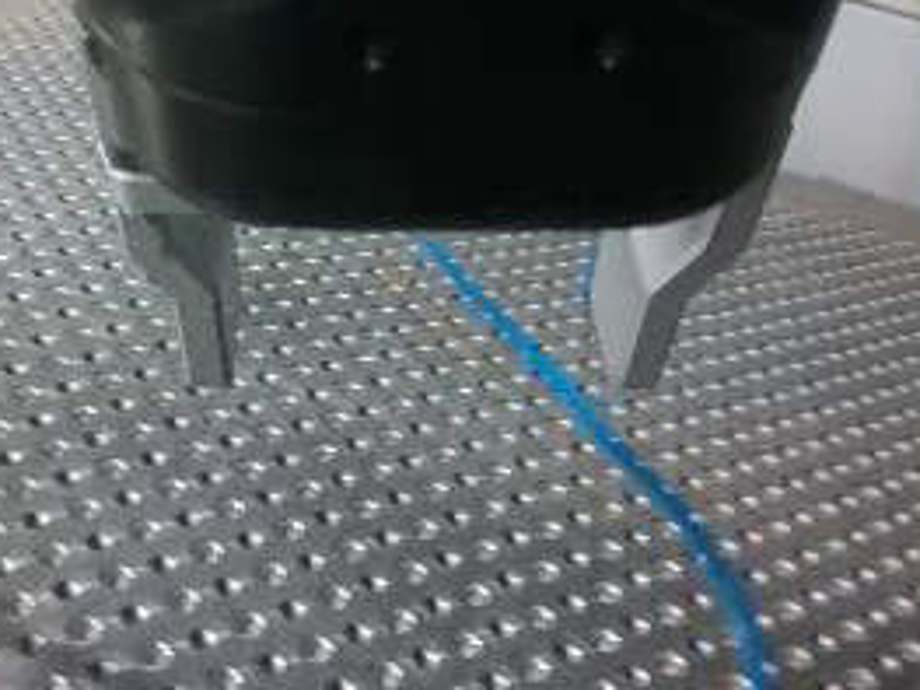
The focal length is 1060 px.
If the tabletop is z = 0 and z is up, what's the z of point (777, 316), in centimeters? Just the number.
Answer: 0.0
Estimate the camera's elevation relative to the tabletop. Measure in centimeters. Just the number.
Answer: 24.0
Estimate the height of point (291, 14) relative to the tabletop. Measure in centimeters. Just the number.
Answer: 21.5
